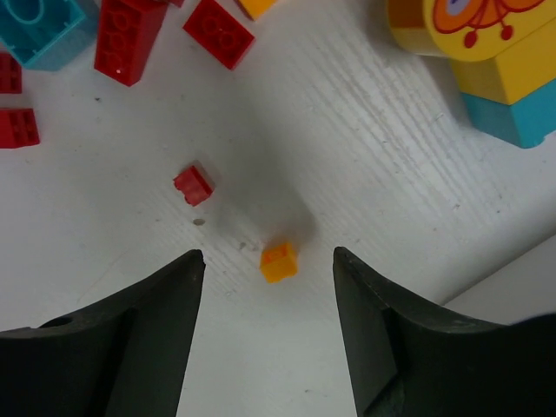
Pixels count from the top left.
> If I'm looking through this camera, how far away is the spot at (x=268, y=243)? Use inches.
6.8 in
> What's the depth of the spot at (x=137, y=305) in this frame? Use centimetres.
8.5 cm
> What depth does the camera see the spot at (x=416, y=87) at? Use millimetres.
147 mm
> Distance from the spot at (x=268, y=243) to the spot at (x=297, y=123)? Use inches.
2.4 in
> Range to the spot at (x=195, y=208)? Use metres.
0.167 m
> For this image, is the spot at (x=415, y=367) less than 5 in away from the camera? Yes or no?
yes
